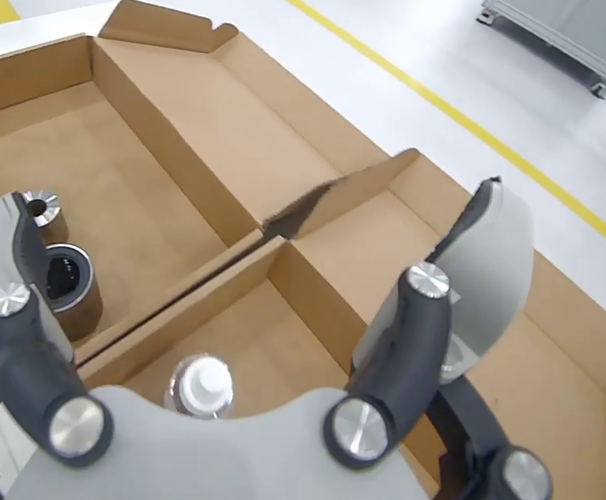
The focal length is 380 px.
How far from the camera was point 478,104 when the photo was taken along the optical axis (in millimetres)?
1794

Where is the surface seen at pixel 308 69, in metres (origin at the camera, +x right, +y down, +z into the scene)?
(0.027, -0.770, 1.551)

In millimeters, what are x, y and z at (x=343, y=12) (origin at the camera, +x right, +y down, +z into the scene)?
(233, -1272, 1901)

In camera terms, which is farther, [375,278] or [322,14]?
[322,14]

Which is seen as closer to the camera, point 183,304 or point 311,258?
point 183,304

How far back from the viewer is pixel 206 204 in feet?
1.194

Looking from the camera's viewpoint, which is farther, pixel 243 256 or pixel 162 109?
pixel 162 109

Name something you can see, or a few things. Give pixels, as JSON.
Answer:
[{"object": "small silver cylinder", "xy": [41, 210]}]

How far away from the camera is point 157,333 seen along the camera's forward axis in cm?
26.8

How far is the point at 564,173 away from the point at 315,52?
1172 mm

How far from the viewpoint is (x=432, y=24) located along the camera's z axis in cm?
211.2

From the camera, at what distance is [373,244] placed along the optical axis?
0.381 m

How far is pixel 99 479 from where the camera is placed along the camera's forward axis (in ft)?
0.180

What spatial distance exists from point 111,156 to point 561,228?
5.216ft

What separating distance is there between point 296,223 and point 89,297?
16.7cm

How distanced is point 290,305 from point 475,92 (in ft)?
6.134

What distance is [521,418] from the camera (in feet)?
1.122

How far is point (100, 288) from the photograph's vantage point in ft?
1.047
